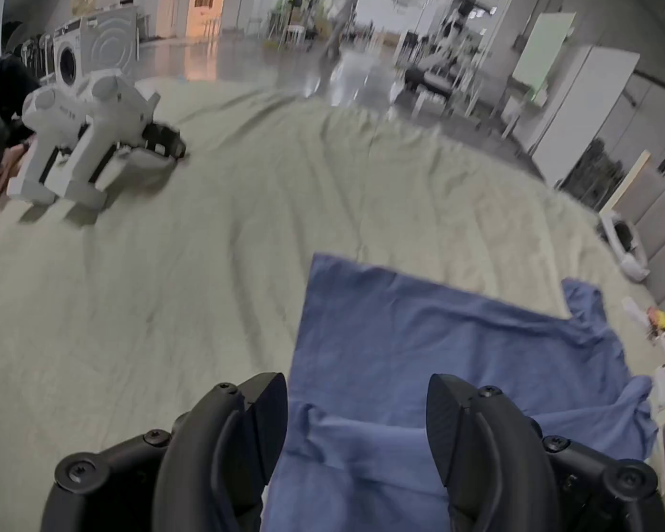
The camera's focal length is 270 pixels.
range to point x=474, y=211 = 46.6 cm
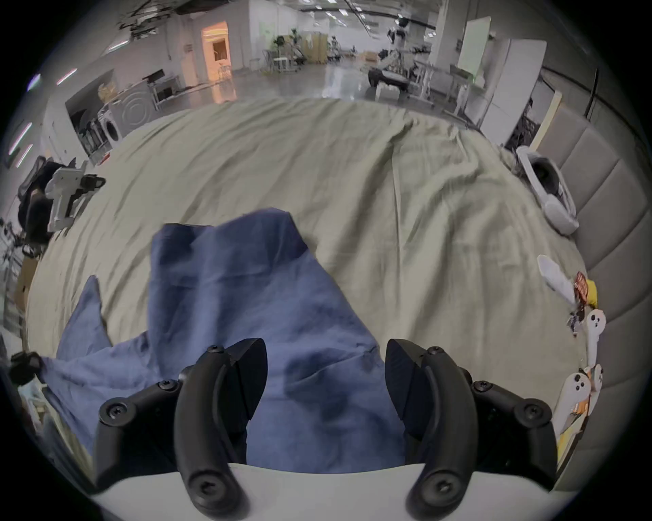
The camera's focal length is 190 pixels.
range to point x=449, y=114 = 209.4 cm
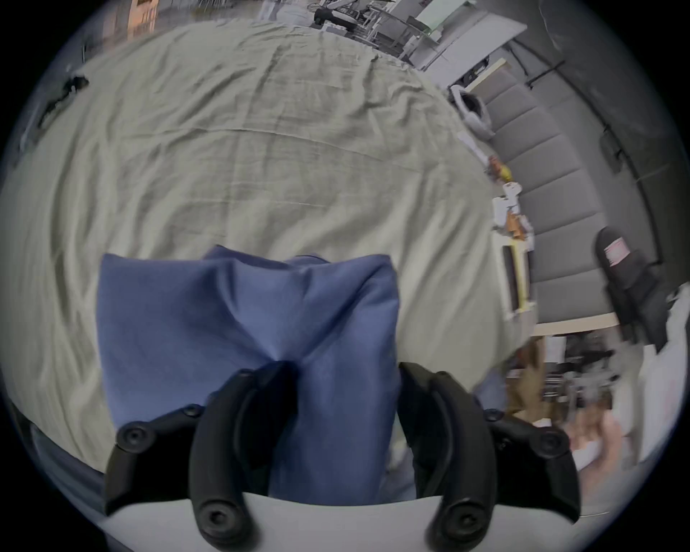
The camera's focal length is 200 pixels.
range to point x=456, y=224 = 29.3 cm
